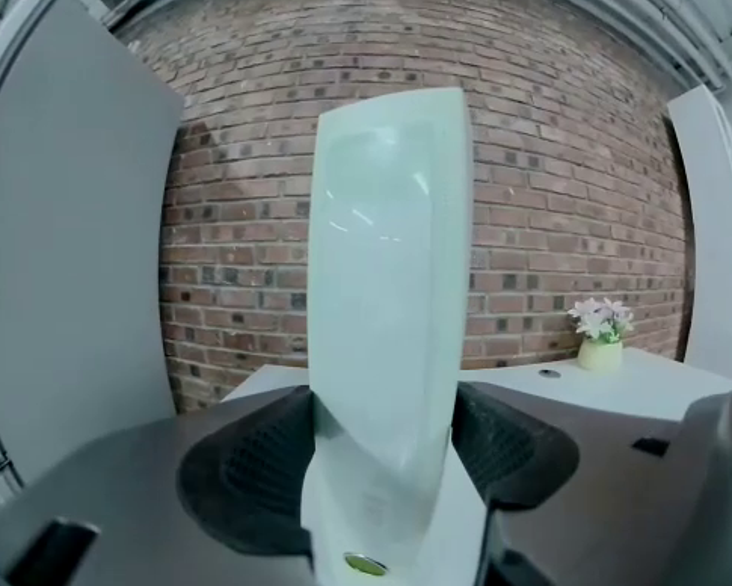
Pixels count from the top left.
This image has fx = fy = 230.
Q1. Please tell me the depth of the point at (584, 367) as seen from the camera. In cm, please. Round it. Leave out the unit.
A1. 45

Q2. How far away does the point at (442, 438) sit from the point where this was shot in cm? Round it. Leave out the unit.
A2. 7

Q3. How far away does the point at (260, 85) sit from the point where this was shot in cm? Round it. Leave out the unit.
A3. 51

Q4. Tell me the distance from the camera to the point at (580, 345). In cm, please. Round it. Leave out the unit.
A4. 55

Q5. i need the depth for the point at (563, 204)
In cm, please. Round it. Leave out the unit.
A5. 51

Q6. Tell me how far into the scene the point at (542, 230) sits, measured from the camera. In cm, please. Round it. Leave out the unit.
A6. 52

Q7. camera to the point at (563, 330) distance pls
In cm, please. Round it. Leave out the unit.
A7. 55

